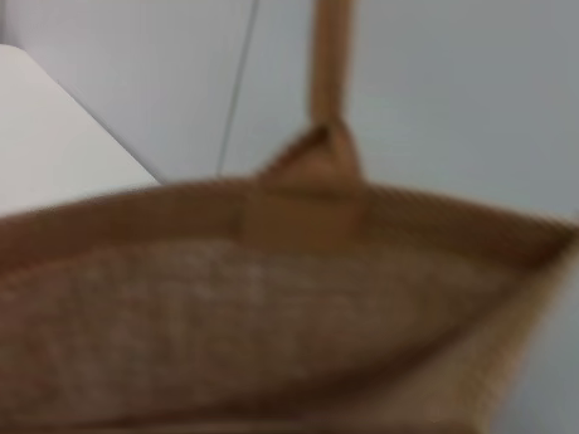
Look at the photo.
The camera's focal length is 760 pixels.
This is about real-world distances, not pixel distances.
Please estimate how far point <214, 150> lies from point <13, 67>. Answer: It comes to 0.312 m.
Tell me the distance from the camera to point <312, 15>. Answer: Around 0.520 m.
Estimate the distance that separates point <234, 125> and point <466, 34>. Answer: Straight line: 0.235 m.
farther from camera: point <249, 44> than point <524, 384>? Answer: Yes.
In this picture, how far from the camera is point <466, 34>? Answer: It's about 0.432 m away.
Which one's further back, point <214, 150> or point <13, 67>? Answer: Point <13, 67>.
